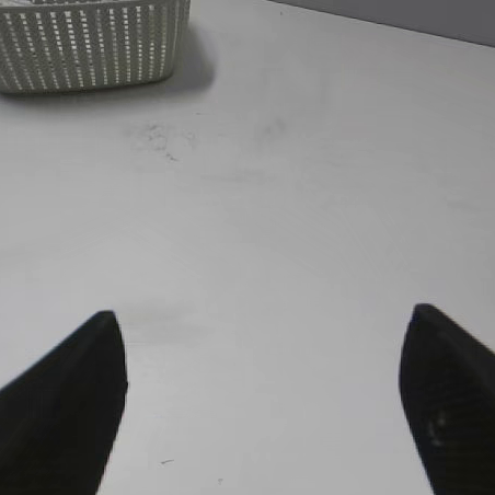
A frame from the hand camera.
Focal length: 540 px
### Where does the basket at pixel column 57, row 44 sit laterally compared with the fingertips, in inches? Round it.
6 in left

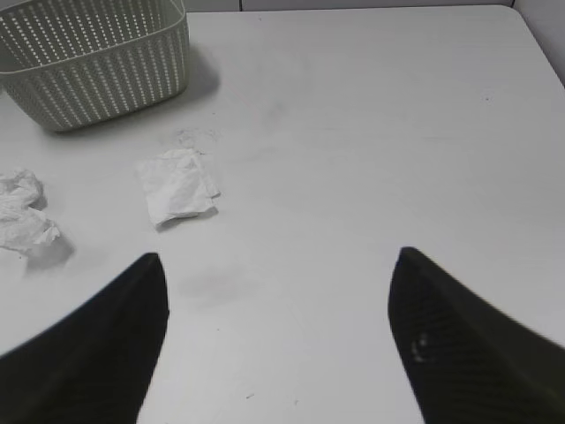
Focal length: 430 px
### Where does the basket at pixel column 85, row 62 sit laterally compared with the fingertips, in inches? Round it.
7 in left

